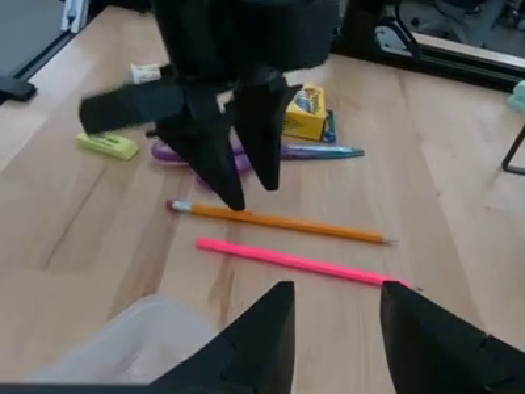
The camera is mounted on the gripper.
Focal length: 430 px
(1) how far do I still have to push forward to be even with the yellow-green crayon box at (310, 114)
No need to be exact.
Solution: 34cm forward.
